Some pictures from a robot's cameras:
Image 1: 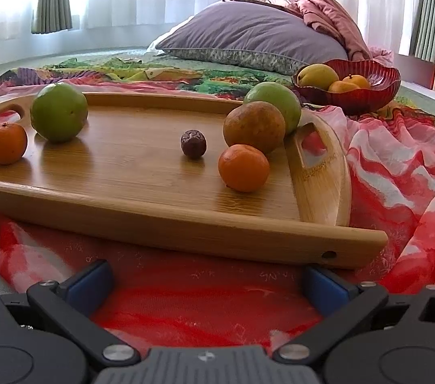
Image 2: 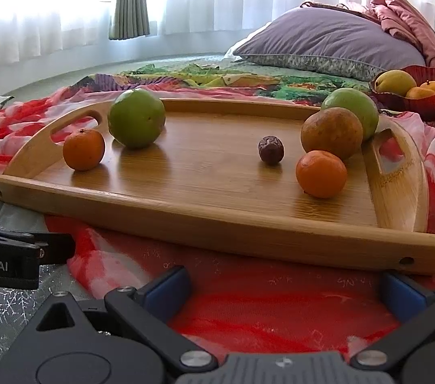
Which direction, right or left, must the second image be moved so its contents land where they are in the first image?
left
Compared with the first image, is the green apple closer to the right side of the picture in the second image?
yes
